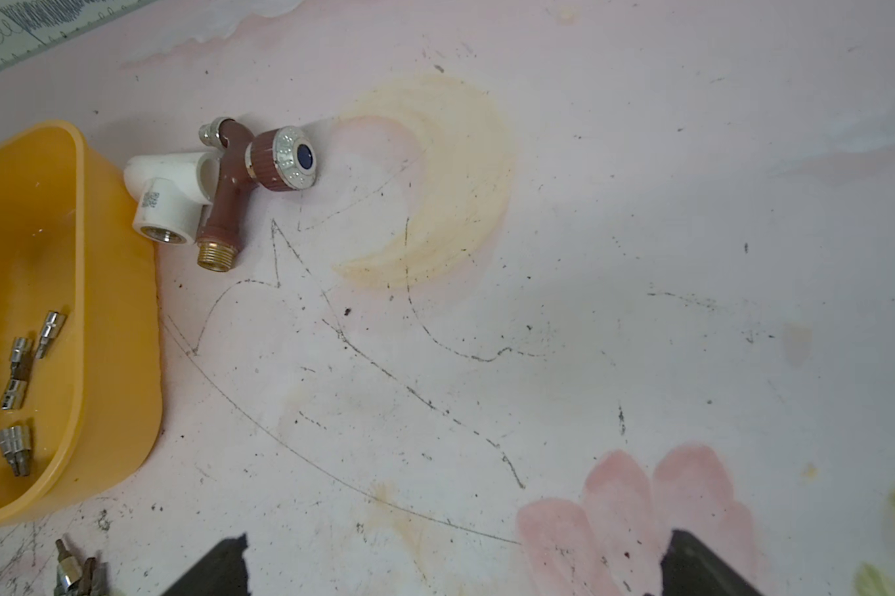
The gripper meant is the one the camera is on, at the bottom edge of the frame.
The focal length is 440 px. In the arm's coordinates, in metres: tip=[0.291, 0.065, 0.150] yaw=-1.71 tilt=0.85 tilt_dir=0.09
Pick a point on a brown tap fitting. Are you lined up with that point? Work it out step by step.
Brown tap fitting: pixel (274, 161)
Spot straight below the gripper: (521, 515)
Error right in the image: about -0.142 m
Error up in the image: about 0.191 m
Image right, in the arm's axes = (cos(yaw), sin(yaw)) = (cos(-1.71), sin(-1.71)) = (-0.139, -0.990)
Image up, in the arm's axes = (-sin(yaw), cos(yaw)) = (0.990, -0.139)
Move = error right * image right + error up * image up = -0.142 * (-0.139, -0.990) + 0.191 * (0.990, -0.139) = (0.209, 0.114) m
New position = tip + move = (0.291, 0.065) + (0.209, 0.114) = (0.500, 0.179) m
Length of the move = sqrt(0.209^2 + 0.114^2) = 0.238 m
Lined up (within 0.02 m)? 0.238 >= 0.02, so no
